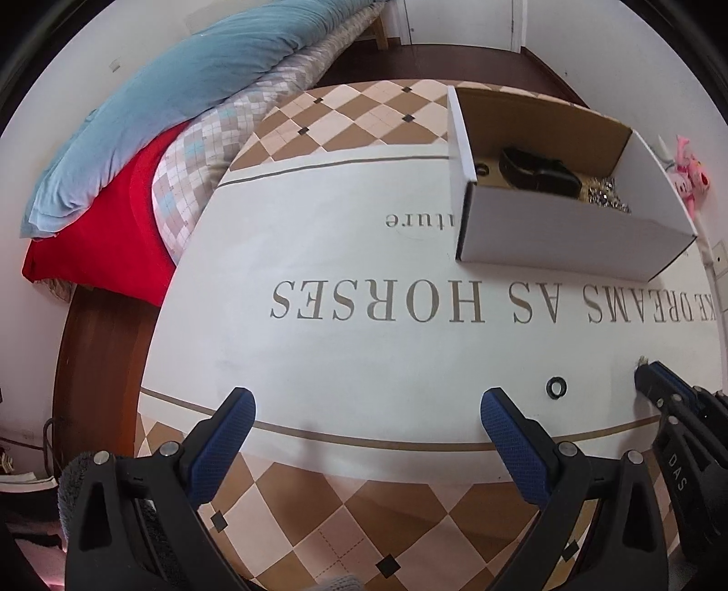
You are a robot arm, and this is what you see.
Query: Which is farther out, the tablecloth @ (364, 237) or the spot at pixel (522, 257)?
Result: The tablecloth @ (364, 237).
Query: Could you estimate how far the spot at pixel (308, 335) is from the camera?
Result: 178mm.
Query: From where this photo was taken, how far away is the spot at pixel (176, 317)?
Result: 206mm.
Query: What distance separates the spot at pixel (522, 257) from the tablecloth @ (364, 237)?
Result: 111mm.
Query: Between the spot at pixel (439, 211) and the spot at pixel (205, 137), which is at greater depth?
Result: The spot at pixel (205, 137).
